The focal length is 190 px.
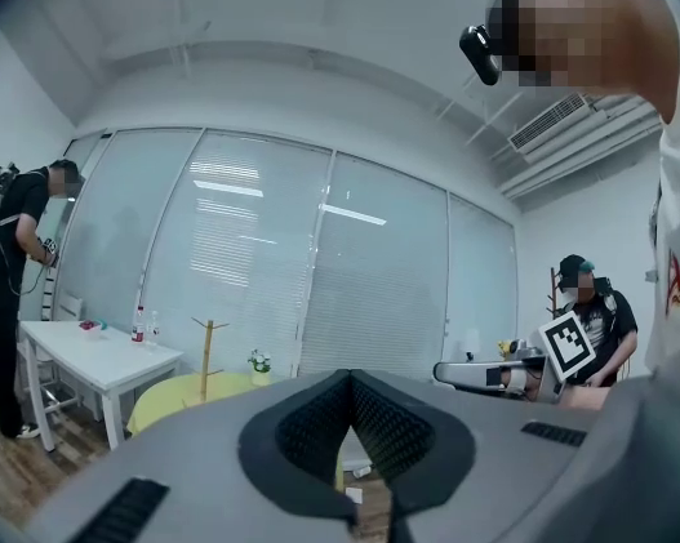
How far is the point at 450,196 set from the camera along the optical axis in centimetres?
161.3

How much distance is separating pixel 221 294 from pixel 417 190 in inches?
65.98

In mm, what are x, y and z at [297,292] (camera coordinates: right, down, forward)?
(-267, 129, 1198)

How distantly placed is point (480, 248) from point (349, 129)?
162.0 centimetres

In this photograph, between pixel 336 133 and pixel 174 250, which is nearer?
pixel 174 250

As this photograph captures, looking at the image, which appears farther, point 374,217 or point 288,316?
point 374,217

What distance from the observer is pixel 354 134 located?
1.480 metres

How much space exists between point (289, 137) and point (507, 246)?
7.816 feet

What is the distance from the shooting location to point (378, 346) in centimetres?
123.1

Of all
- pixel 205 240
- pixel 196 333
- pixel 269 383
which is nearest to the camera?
pixel 269 383

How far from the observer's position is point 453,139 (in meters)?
1.796

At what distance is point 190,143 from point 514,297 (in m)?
3.300

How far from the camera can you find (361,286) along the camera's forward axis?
1.276 metres

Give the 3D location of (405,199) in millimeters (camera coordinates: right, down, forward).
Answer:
(530, -591, 1481)

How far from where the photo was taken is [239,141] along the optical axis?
4.151 feet

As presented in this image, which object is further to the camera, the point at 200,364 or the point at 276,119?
the point at 276,119

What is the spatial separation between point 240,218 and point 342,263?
0.737 metres

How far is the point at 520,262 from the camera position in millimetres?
1721

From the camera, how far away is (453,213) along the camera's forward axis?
158.2cm

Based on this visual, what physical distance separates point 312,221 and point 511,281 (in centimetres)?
207.9

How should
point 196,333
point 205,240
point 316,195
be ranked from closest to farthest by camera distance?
point 196,333 → point 205,240 → point 316,195

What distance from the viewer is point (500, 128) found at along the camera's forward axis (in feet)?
5.139

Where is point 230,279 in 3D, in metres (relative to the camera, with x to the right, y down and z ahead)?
(-0.676, 0.045, 1.115)
